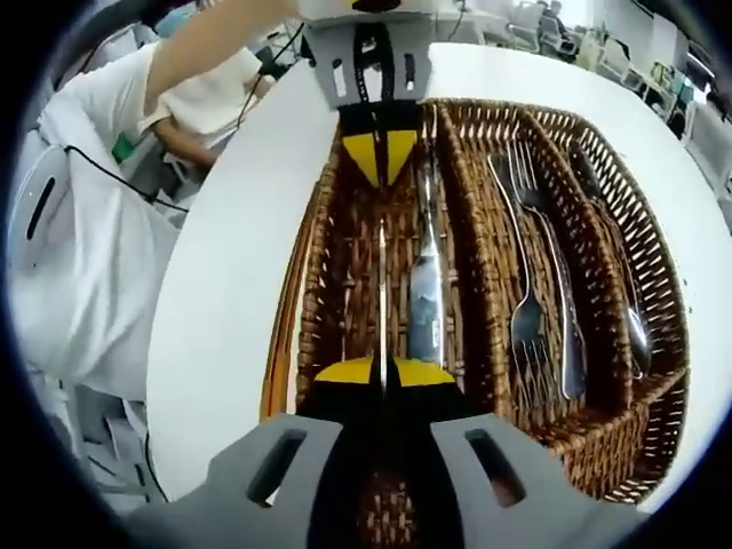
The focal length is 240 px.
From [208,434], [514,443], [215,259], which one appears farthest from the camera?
[215,259]

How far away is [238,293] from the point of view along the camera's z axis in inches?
9.02

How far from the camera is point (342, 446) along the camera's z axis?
1.98 inches

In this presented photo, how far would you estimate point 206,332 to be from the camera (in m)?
0.196

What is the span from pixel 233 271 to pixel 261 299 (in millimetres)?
57

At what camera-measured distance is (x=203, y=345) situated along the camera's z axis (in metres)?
0.186

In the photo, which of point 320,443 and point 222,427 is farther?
point 222,427

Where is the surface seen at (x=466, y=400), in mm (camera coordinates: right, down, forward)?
(30, 49, 69)

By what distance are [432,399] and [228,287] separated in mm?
246

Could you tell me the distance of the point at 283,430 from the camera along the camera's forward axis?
52 millimetres

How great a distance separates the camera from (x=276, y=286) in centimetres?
23.9

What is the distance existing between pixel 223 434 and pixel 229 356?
78 millimetres

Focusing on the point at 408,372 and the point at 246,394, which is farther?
the point at 246,394

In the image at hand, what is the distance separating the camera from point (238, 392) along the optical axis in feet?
0.542

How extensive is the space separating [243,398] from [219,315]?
93mm

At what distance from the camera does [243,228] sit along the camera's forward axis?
29.0 centimetres

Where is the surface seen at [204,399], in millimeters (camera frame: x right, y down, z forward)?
(-163, 132, 153)
